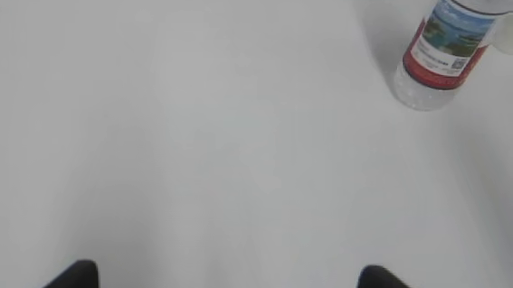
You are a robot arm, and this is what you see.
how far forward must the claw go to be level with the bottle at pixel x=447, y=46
29.2 cm.
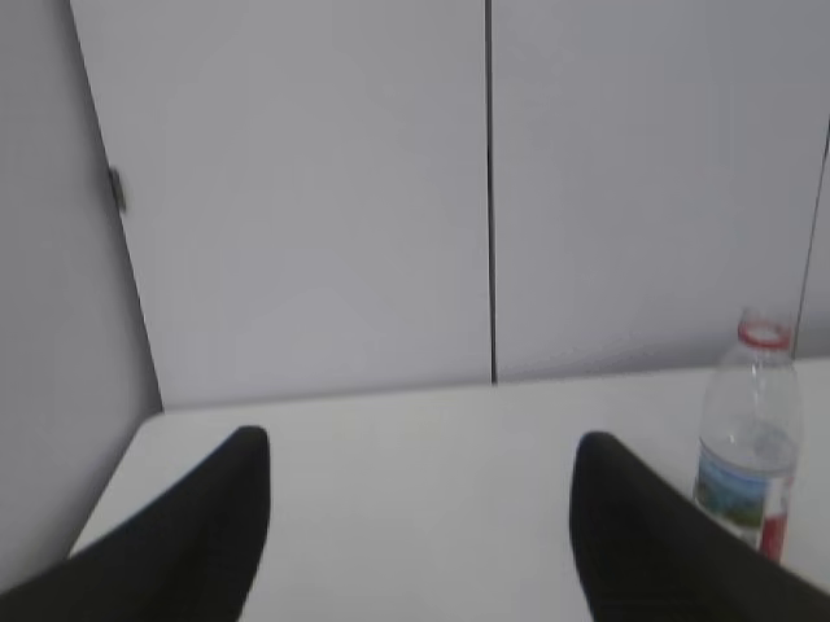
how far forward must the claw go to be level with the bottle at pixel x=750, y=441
25.7 cm.
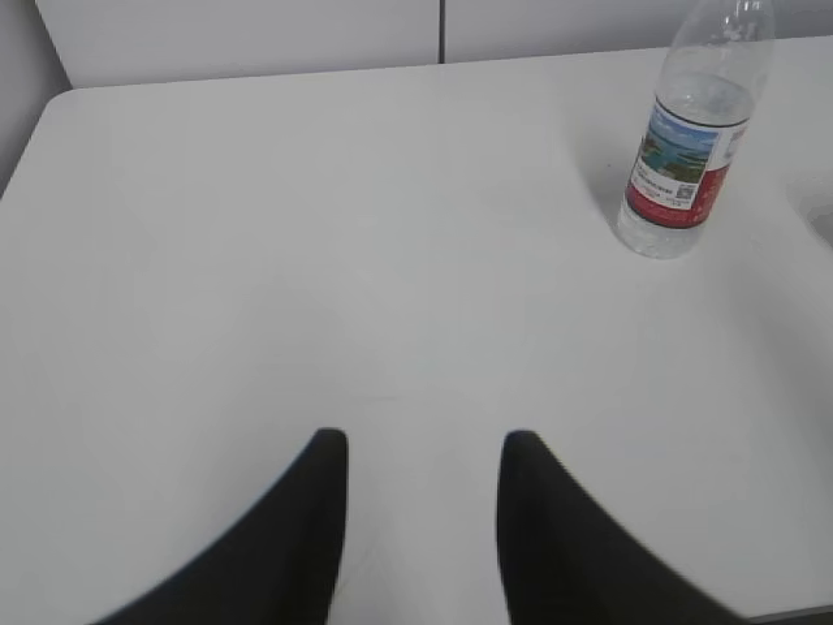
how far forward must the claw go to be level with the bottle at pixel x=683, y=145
31.9 cm.
